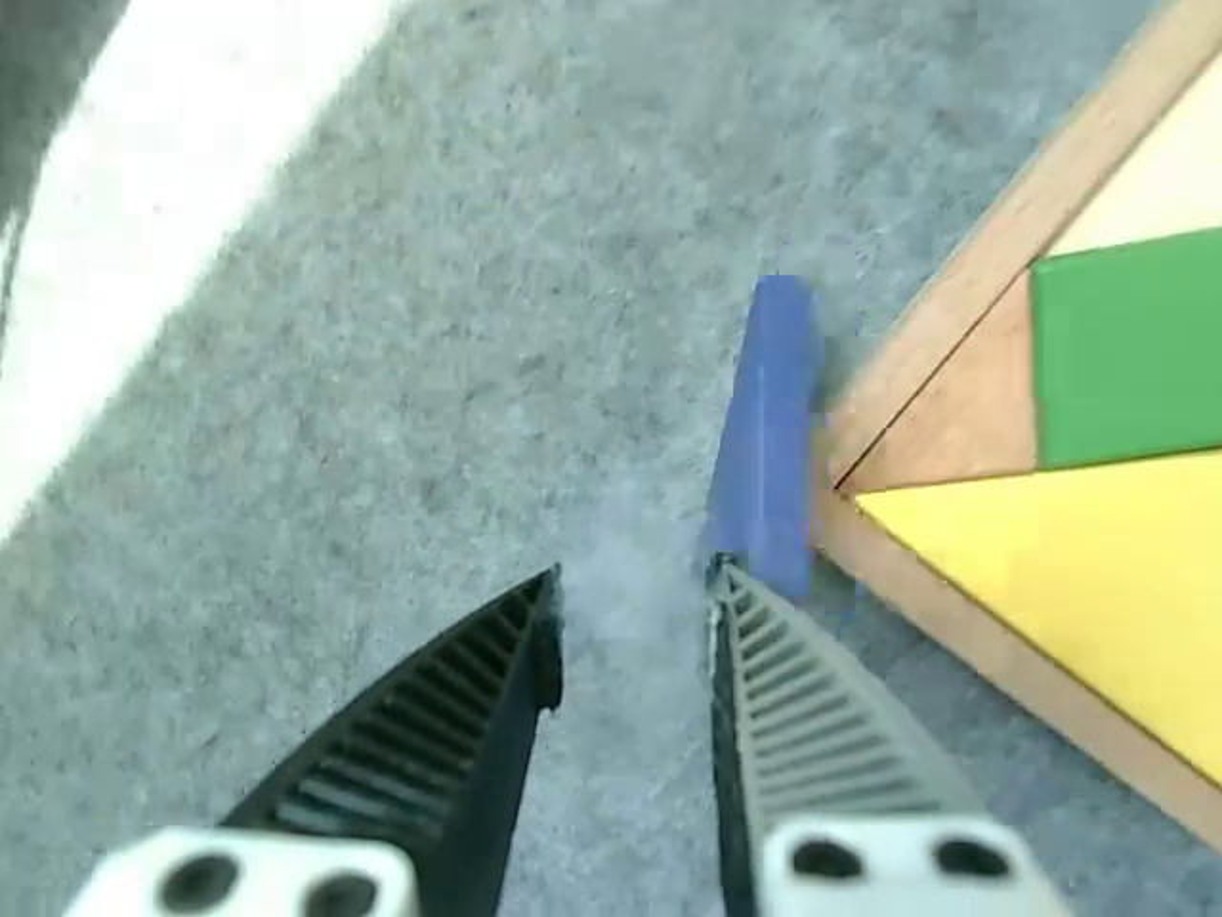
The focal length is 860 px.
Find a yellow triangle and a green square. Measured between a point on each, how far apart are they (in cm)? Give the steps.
Yellow triangle: at (1096, 562), depth: about 15.3 cm
Green square: at (1127, 316), depth: about 14.0 cm
Offset across the image: about 4.1 cm
Depth offset = 15.3 - 14.0 = 1.3 cm
Distance = sqrt(offset across the image^2 + depth offset^2) = sqrt(4.1^2 + 1.3^2) = 4.3 cm
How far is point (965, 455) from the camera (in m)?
0.152
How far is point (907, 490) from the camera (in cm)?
15.6
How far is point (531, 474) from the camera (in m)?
0.179
